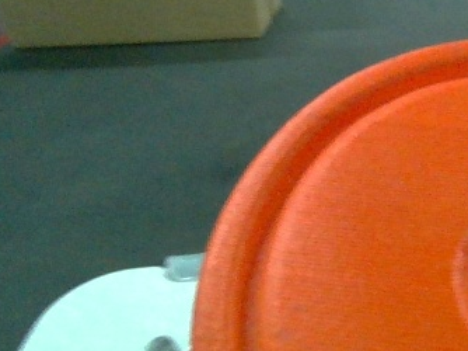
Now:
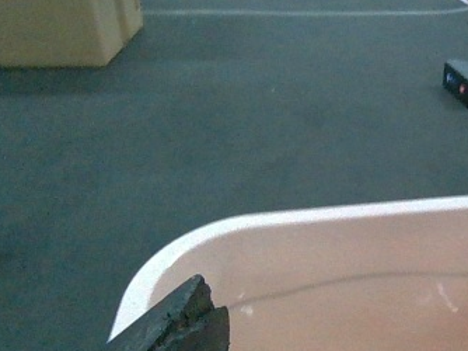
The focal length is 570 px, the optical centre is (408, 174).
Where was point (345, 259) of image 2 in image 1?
out of view
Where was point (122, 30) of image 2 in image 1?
[270, 7]
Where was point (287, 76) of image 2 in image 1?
[420, 39]
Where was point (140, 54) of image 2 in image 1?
[287, 27]
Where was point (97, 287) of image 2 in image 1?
hidden
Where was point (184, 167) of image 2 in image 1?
hidden
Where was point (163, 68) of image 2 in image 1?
[310, 37]
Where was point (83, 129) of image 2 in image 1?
[260, 84]
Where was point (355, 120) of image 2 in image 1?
out of view
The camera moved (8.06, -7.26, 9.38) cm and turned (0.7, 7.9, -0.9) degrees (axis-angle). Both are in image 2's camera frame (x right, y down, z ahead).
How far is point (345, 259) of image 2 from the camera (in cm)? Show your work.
In image 1: out of view, so can't triangulate
Depth by eye ≈ 31.4 cm
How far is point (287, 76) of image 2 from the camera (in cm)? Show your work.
In image 1: (420, 39)
Lens distortion: small
With the camera's turn undone = (420, 39) rotated by (-0.7, -7.9, 0.9) degrees = (343, 45)
Shift in x = 343 − 287 = 56 px
Pixels from centre = 343 − 408 = -65 px
Depth = (focal length × move right − pixels from centre × move ahead) / shift = (570 × 8.06 − (-65) × 9.38) / 56 = (4594.2 − (-609.7)) / 56 = 5203.9 / 56 = 92.9 cm
